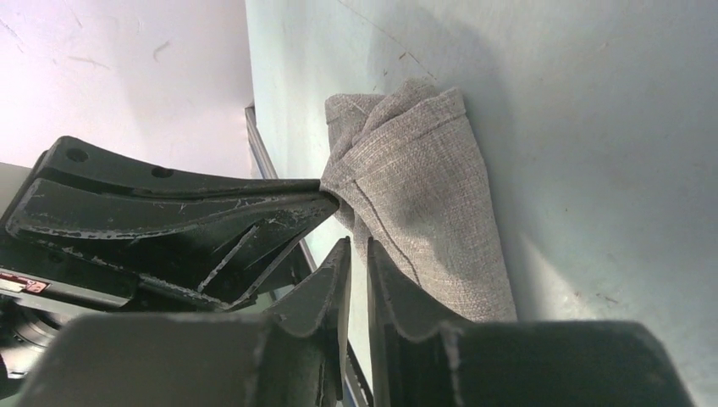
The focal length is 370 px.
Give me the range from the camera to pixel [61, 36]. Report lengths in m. 0.473
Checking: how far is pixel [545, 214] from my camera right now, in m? 0.118
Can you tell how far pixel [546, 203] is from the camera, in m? 0.117
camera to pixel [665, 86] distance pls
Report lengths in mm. 80
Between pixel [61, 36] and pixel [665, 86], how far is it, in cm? 63.6
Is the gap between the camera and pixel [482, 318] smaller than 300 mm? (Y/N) Y
